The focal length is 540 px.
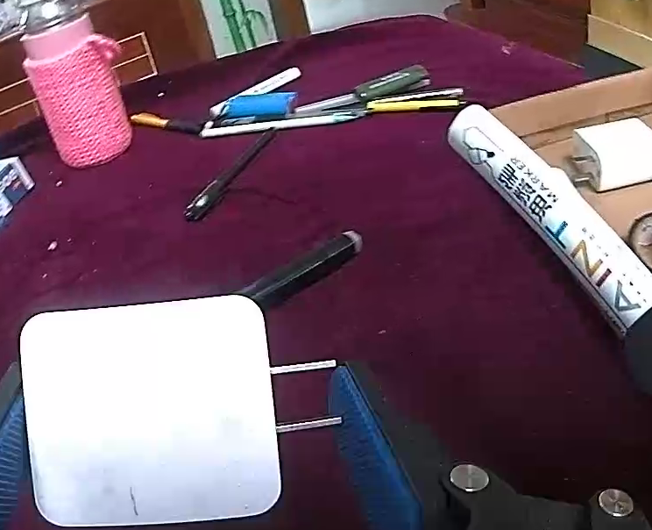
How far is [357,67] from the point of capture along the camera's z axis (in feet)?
1.875

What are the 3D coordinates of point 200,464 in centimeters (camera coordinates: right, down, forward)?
(-2.1, 3.7, 9.3)

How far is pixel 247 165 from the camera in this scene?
0.435 m

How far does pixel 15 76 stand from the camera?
3.247ft

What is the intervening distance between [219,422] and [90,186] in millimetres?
413

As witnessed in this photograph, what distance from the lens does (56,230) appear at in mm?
397

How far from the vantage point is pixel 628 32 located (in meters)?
1.795

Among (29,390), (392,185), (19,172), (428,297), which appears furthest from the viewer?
(19,172)

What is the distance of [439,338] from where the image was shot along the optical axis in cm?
26.6

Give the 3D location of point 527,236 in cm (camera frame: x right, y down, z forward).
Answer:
(12.4, -1.5, 31.5)

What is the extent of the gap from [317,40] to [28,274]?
1.582 ft

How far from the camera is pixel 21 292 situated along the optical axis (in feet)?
1.099

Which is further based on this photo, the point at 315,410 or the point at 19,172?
the point at 19,172

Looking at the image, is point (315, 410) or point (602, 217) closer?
point (315, 410)

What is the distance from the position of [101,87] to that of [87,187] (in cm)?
9.7

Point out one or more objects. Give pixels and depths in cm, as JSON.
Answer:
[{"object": "white charger", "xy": [151, 411], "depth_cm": 9.3}, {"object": "purple tablecloth", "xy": [434, 267], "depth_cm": 30.7}, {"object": "pink knitted bottle cover", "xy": [79, 104], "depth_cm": 44.1}]

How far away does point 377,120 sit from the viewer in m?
0.467

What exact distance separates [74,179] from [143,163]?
70 millimetres
